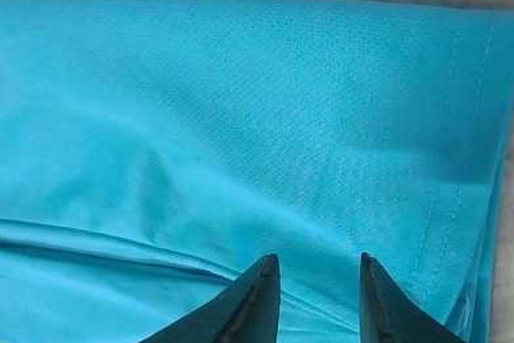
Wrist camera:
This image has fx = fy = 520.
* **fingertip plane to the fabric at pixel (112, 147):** 6.6 centimeters
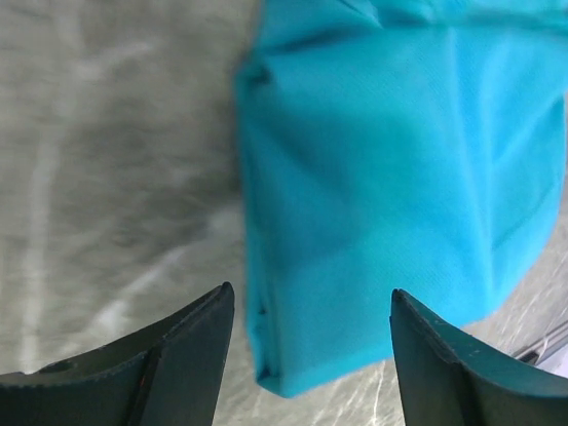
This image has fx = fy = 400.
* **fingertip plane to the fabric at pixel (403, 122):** 6.2 centimeters
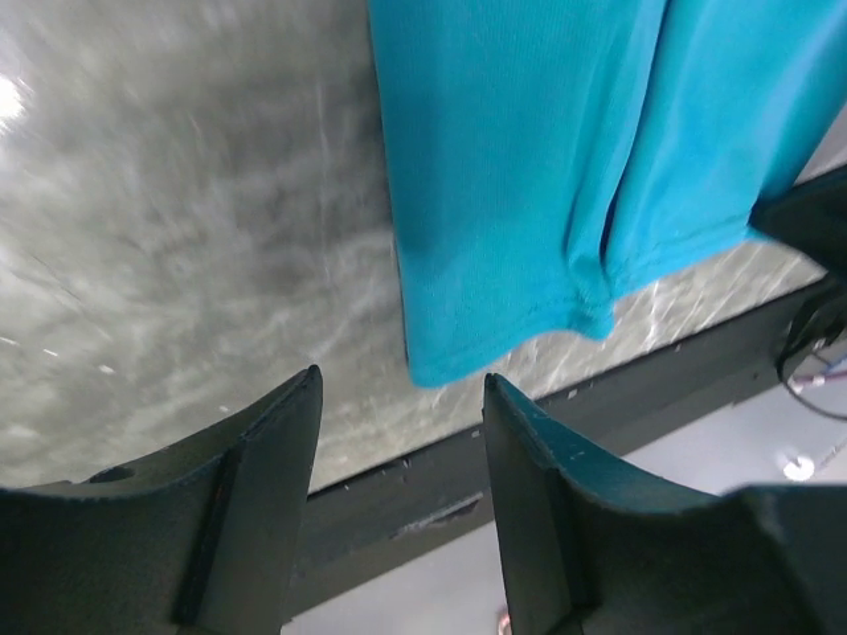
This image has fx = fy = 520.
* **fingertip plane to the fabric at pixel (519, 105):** 6.3 centimeters
